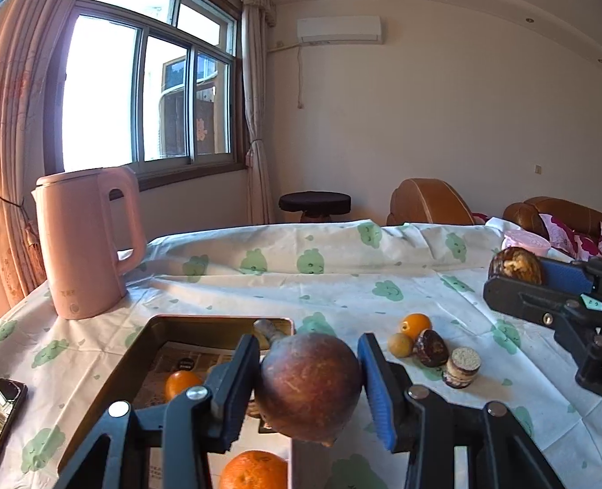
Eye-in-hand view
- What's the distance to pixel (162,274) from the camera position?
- Somewhere near 0.41 m.
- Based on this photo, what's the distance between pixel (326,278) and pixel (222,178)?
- About 1.83 m, straight-line.
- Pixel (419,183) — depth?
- I'd estimate 1.48 m.
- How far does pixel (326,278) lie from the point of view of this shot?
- Somewhere near 0.42 m.
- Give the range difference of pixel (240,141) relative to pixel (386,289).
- 1.88 m more distance.
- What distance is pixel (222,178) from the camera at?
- Its depth is about 2.03 m.
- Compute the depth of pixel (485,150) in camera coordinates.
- It's about 2.07 m away.
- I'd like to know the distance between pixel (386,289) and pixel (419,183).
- Roughly 1.31 m.
